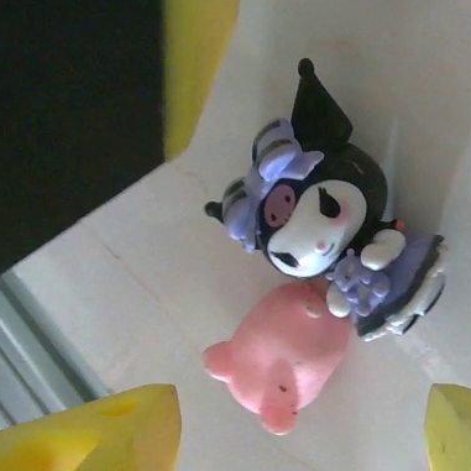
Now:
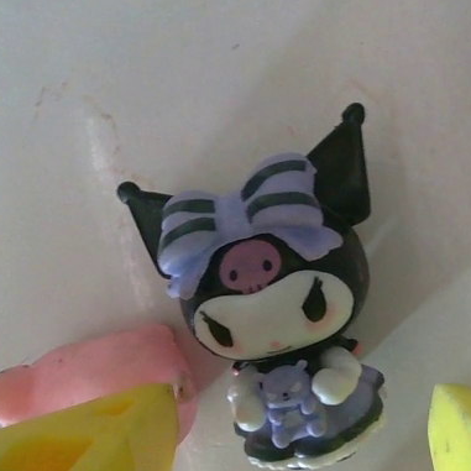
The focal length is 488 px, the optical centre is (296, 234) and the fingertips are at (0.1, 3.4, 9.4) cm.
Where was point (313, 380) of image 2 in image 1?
[360, 257]
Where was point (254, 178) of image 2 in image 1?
[253, 149]
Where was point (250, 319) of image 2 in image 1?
[296, 239]
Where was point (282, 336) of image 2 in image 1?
[322, 238]
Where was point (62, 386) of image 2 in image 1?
[245, 343]
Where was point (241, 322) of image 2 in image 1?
[292, 243]
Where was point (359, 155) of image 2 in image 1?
[323, 91]
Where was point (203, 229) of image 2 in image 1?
[238, 198]
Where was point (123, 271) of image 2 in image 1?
[249, 259]
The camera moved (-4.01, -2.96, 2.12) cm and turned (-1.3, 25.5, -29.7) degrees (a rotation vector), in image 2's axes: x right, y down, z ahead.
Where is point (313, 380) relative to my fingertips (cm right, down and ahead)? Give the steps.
Match in image 1: (360, 257)
Lens distortion: small
With the camera's turn undone = (360, 257) rotated by (1.3, -25.5, 29.7) degrees = (129, 219)
Shift in x = 129 − 313 = -184 px
Pixels from centre = 129 − 296 = -167 px
Depth = (focal length × move right − pixels from centre × move ahead) / shift = (488 × (-4.01) − (-167) × 2.12) / (-184) = (-1956.88 − (-354.04)) / (-184) = -1602.84 / (-184) = 8.7 cm
Right of the camera = (x − centre x) × depth / focal length = (313 − 296) × 8.7 / 488 = 0.3 cm
Down from the camera = (y − centre y) × depth / focal length = (380 − 234) × 8.7 / 488 = 2.6 cm
Offset = (right, down, depth) − fingertips = (0.3, 2.6, 8.7) − (0.1, 3.4, 9.4) = (0.2, -0.8, -0.7) cm
Would closing now pinch that exact spot? yes
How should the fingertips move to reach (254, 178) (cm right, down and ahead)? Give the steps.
Match in image 1: (253, 149)
Lens distortion: small
With the camera's turn undone = (253, 149) rotated by (1.3, -25.5, 29.7) degrees = (81, 54)
Shift in x = 81 − 254 = -173 px
Pixels from centre = 81 − 296 = -215 px
Depth = (focal length × move right − pixels from centre × move ahead) / shift = (488 × (-4.01) − (-215) × 2.12) / (-173) = (-1956.88 − (-455.8)) / (-173) = -1501.08 / (-173) = 8.7 cm
Right of the camera = (x − centre x) × depth / focal length = (254 − 296) × 8.7 / 488 = -0.7 cm
Down from the camera = (y − centre y) × depth / focal length = (178 − 234) × 8.7 / 488 = -1.0 cm
Offset = (right, down, depth) − fingertips = (-0.7, -1.0, 8.7) − (0.1, 3.4, 9.4) = (-0.8, -4.4, -0.7) cm
Would closing now pinch that exact spot? no
